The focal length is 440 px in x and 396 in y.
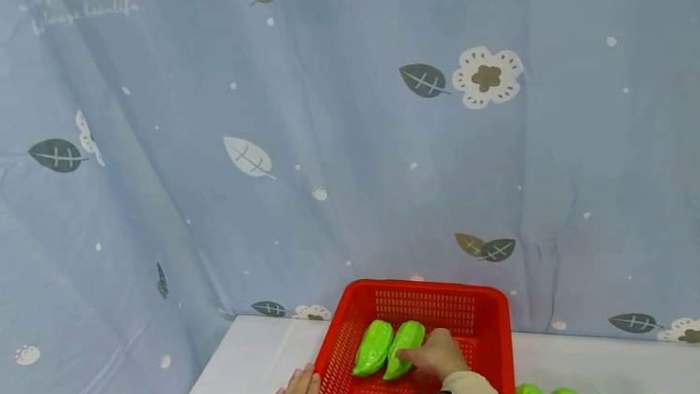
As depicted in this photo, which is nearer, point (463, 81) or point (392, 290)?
point (463, 81)

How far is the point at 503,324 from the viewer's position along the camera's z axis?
62.4cm

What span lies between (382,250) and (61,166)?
0.453 metres

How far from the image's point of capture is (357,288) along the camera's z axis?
2.362 ft

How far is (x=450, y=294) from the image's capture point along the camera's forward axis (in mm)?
708

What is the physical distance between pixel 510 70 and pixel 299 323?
58.7cm

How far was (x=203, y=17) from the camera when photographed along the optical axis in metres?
0.556

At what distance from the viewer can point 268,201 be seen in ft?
2.259

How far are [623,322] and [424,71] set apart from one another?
540 millimetres

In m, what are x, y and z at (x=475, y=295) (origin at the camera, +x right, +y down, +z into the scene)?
(0.206, 0.178, 0.697)

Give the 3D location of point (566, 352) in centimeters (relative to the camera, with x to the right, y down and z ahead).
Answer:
(36.2, 28.8, 70.1)

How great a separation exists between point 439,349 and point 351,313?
0.189 meters

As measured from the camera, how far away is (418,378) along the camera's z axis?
25.26 inches

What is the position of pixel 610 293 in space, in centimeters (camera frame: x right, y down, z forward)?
(40.2, 16.6, 65.6)

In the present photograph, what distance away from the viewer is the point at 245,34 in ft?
1.829

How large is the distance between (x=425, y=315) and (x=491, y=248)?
6.95 inches

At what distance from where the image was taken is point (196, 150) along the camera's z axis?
2.163 ft

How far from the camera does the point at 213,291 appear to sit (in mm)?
815

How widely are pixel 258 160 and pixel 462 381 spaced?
428 millimetres
